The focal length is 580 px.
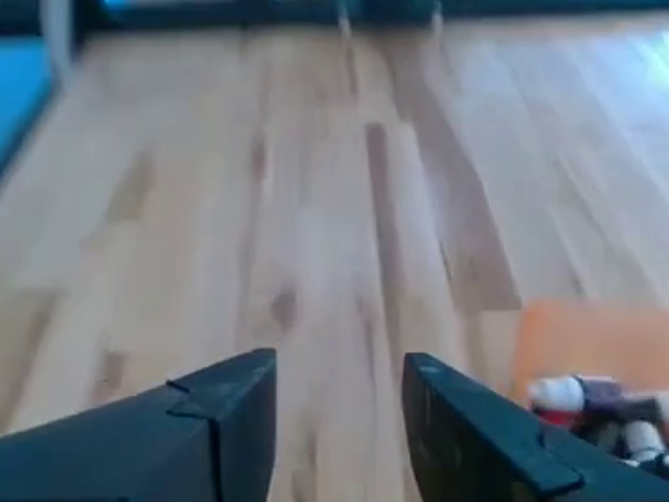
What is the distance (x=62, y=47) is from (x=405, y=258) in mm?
474

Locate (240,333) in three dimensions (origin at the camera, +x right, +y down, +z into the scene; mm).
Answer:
(-61, 53, 368)

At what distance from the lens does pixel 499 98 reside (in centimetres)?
58.0

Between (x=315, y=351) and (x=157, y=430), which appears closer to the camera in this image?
(x=157, y=430)

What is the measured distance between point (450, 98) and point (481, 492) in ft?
1.794

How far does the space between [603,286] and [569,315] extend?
0.039m

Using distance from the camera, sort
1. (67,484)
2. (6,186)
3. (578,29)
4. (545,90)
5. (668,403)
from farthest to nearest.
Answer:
(578,29), (545,90), (6,186), (668,403), (67,484)

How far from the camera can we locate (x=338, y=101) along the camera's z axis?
1.898 feet

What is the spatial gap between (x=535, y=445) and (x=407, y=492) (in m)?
0.247

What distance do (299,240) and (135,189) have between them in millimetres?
152

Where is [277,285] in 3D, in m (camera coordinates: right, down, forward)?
(-0.039, 0.024, 0.399)

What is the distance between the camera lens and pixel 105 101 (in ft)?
1.922

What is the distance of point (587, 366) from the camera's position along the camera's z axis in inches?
13.91

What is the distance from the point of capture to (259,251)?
425 mm

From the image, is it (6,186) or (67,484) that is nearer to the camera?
(67,484)

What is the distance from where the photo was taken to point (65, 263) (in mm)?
414

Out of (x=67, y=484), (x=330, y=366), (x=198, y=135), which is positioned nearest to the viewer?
(x=67, y=484)

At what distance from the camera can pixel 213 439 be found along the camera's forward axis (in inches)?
2.69

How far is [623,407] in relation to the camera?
0.298 meters

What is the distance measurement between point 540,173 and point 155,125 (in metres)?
0.347

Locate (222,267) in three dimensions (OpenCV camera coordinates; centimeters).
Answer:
(-8.0, 1.2, 41.2)

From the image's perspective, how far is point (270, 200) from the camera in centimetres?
46.7

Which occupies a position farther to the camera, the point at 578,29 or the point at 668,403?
the point at 578,29
